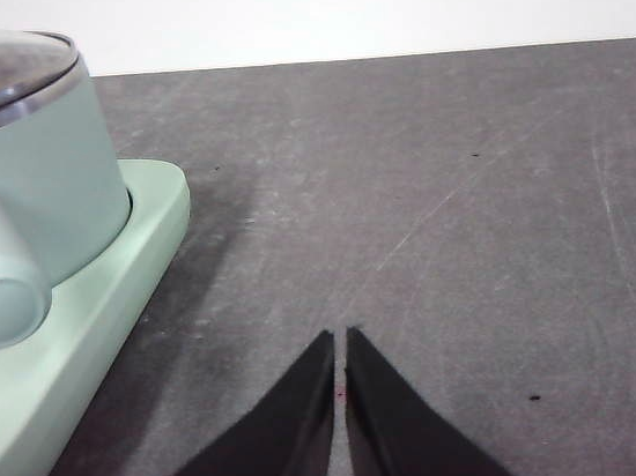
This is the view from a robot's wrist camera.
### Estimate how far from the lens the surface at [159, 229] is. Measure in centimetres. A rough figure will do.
30cm.

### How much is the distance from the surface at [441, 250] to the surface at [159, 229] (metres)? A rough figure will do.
0.17m.

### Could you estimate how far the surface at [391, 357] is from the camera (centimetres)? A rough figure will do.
27cm.

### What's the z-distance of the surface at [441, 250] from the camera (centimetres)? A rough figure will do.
34cm.

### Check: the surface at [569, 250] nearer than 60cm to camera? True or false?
True.

